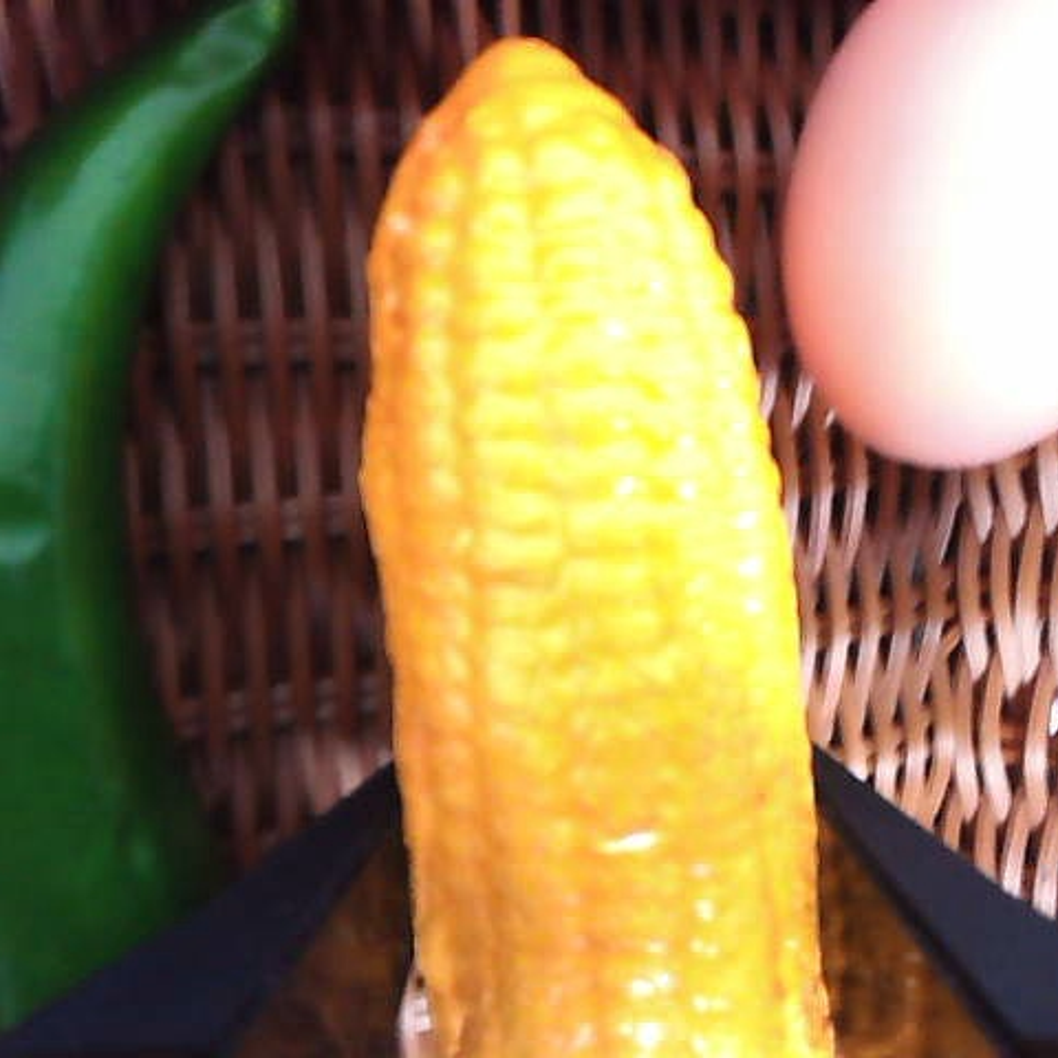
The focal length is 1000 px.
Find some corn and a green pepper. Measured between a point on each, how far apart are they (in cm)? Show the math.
Corn: at (587, 598), depth ≈ 8.2 cm
Green pepper: at (25, 574), depth ≈ 9.7 cm
Offset in the image plane ≈ 5.4 cm
Depth offset = 9.7 - 8.2 = 1.5 cm
Total distance = √(offset in the image plane² + depth offset²) = √(5.4² + 1.5²) = 5.6 cm
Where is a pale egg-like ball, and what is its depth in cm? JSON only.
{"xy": [995, 221], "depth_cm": 10.7}
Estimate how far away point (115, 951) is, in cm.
9.9
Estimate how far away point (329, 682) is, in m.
0.13
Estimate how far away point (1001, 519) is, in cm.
14.4
